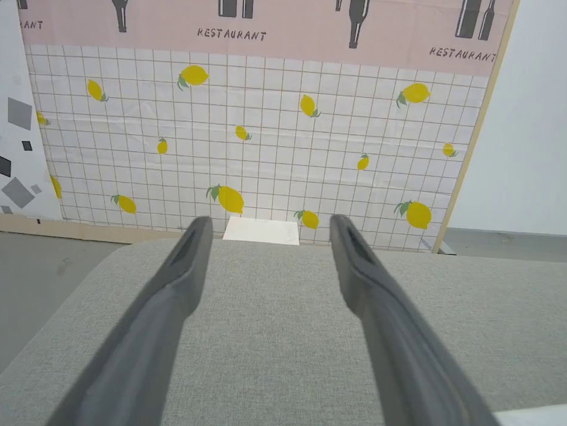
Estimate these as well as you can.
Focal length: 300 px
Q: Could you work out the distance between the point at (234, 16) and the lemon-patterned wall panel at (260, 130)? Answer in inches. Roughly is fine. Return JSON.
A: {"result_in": 12}
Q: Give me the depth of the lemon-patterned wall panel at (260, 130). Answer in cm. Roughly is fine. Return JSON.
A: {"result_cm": 85}
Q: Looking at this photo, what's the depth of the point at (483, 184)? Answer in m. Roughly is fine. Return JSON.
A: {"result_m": 1.14}
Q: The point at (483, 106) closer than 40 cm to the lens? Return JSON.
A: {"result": false}
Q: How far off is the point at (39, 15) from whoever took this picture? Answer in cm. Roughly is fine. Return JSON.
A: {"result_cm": 69}
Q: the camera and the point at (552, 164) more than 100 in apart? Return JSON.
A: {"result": false}
